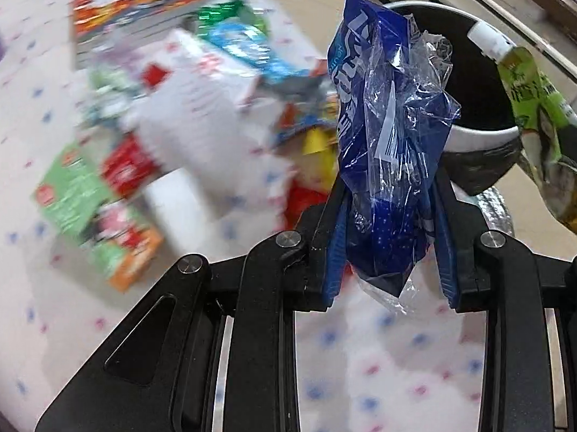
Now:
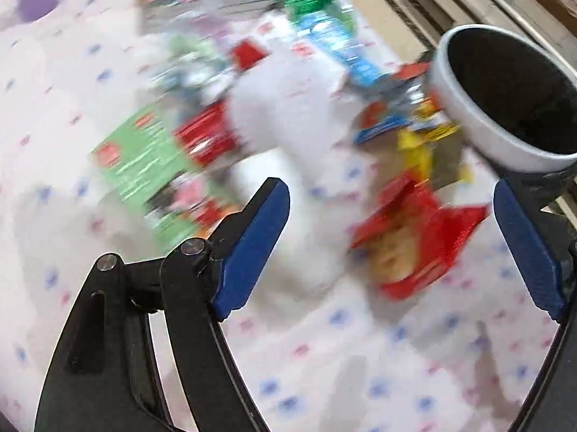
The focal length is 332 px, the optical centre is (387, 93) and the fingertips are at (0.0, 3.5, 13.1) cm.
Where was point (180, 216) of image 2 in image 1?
[109, 242]
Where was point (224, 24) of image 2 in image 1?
[132, 51]
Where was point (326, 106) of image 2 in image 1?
[233, 116]
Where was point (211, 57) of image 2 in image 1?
[123, 86]
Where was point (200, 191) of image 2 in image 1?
[122, 217]
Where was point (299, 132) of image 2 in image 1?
[206, 148]
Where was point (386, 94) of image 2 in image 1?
[302, 93]
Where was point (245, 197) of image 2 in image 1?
[158, 219]
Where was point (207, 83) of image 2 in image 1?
[123, 112]
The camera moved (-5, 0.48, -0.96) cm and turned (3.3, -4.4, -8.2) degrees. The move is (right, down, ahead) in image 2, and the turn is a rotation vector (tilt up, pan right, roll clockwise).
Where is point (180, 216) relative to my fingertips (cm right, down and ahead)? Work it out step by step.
Same point in image 1: (109, 242)
Lens distortion: too large to triangulate
Depth ≈ 14.4 cm
Right of the camera ≈ -11.1 cm
Down from the camera ≈ 6.6 cm
From the fingertips = (right, down, depth) - fingertips = (-11.1, 6.6, 14.4) - (0.0, 3.5, 13.1) = (-11.1, 3.1, 1.3) cm
Between the fingers? no
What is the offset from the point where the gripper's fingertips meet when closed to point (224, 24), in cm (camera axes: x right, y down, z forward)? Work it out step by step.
Same point in image 1: (132, 51)
Lens distortion: too large to triangulate
Depth ≈ 21.5 cm
Right of the camera ≈ -11.8 cm
Down from the camera ≈ -5.0 cm
From the fingertips = (right, down, depth) - fingertips = (-11.8, -5.0, 21.5) - (0.0, 3.5, 13.1) = (-11.8, -8.5, 8.4) cm
Between the fingers? no
